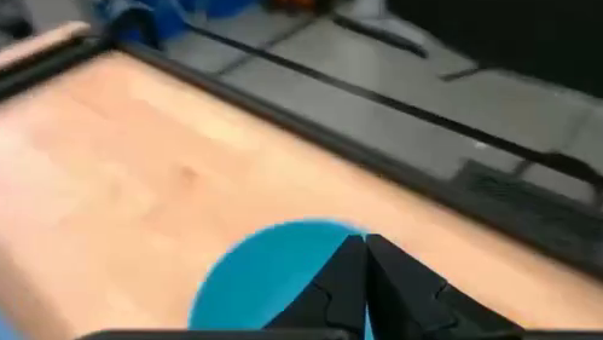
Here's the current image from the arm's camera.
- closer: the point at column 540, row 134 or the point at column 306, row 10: the point at column 540, row 134
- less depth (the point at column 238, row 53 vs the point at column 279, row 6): the point at column 238, row 53
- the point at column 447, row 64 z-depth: 211 centimeters
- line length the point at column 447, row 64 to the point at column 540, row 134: 67 centimeters
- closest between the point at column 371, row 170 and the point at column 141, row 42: the point at column 371, row 170
